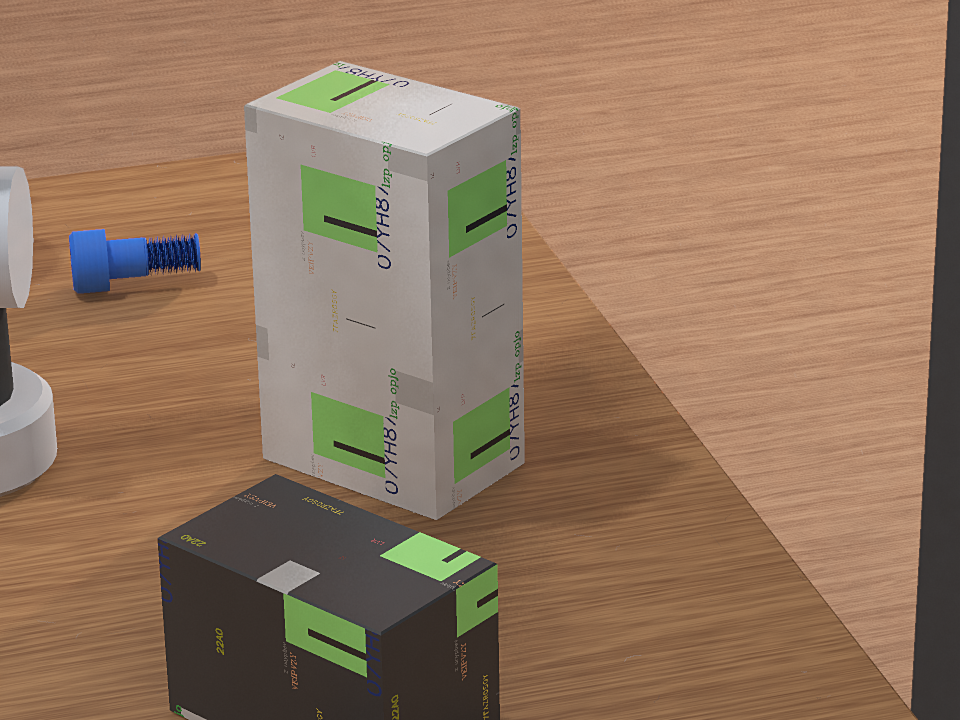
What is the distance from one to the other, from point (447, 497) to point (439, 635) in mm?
209

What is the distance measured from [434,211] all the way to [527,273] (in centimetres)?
29.2

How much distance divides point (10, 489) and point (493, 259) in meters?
0.236

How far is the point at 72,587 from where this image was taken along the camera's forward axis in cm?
127.4

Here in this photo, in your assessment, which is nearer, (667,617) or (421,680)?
(421,680)

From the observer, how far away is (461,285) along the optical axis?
4.225 feet

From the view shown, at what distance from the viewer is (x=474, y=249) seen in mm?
1289

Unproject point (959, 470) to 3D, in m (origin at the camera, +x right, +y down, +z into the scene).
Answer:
(0.292, 0.067, 1.878)

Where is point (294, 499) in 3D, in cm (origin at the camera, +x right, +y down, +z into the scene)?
(-7.1, 5.3, 117.7)

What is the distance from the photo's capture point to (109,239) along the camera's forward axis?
1.593 m

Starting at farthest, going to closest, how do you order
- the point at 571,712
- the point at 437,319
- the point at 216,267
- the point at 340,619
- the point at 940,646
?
1. the point at 940,646
2. the point at 216,267
3. the point at 437,319
4. the point at 571,712
5. the point at 340,619

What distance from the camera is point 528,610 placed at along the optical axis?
4.105 feet

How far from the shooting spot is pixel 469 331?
1302mm

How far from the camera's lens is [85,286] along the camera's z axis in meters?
1.521

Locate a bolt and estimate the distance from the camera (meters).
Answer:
(126, 258), 1.524 meters

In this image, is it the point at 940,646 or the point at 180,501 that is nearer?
the point at 180,501

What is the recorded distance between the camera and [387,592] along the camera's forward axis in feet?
3.652

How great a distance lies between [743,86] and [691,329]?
63.6cm
